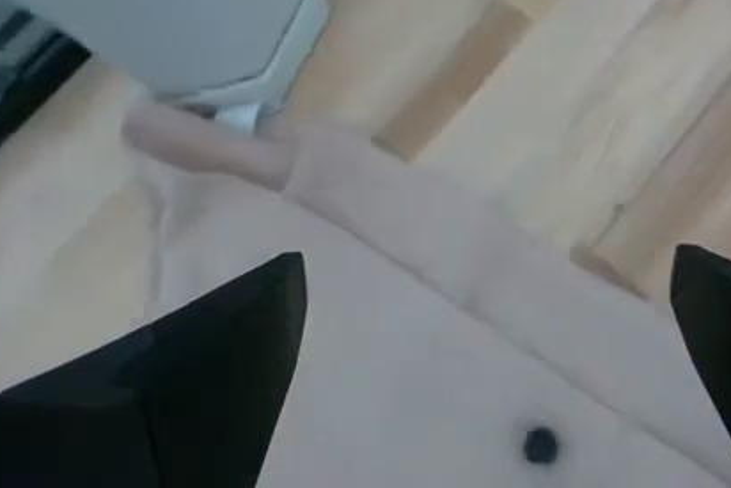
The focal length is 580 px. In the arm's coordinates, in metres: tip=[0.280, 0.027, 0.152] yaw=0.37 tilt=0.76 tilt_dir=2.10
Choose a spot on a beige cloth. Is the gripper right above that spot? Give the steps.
Beige cloth: pixel (472, 343)
Going straight down, the gripper lands at: (512, 353)
Gap right in the image ≈ -0.018 m
Gap up in the image ≈ 0.005 m
Image right, in the arm's axes = (cos(yaw), sin(yaw)) = (cos(0.37), sin(0.37)) = (0.932, 0.362)
Image up, in the arm's axes = (-sin(yaw), cos(yaw)) = (-0.362, 0.932)
Move = gap right × image right + gap up × image up = -0.018 × (0.932, 0.362) + 0.005 × (-0.362, 0.932) = (-0.019, -0.002) m
Target = tip + move = (0.280, 0.027) + (-0.019, -0.002) = (0.261, 0.025) m
Distance to move = √((-0.019)² + (-0.002)²) = 0.019 m
Lined up (within 0.02 m)? 0.019 < 0.02, so yes
